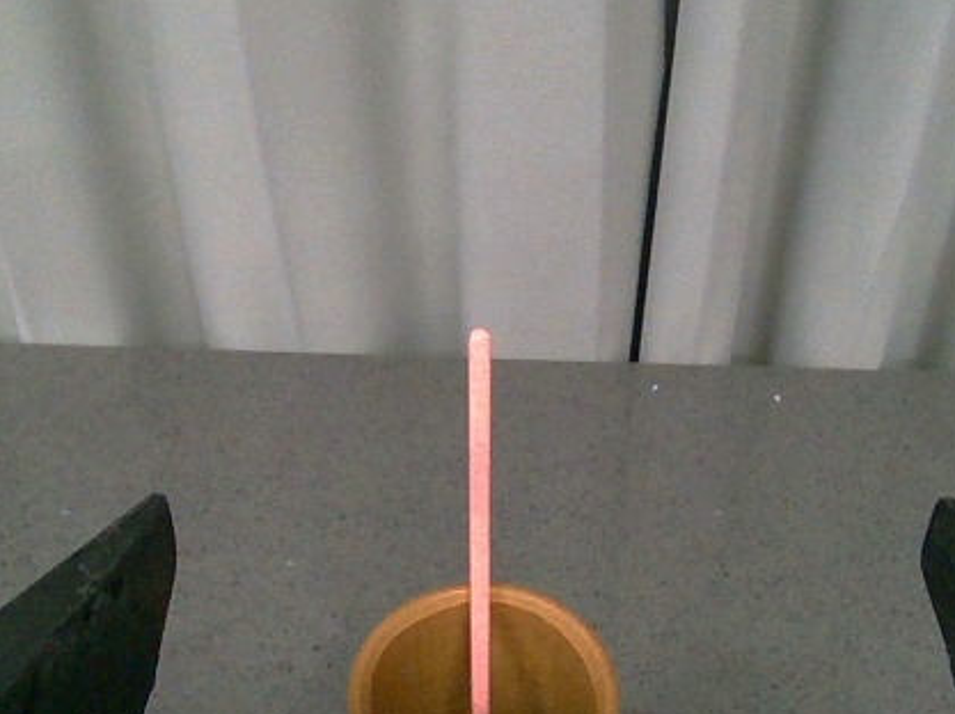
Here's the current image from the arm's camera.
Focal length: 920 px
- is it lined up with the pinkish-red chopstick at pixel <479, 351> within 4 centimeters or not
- No.
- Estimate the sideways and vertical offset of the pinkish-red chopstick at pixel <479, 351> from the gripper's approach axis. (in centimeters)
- 0.1 centimeters to the left, 8.3 centimeters down.
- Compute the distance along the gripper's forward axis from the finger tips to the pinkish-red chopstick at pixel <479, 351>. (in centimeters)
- 16.8 centimeters.
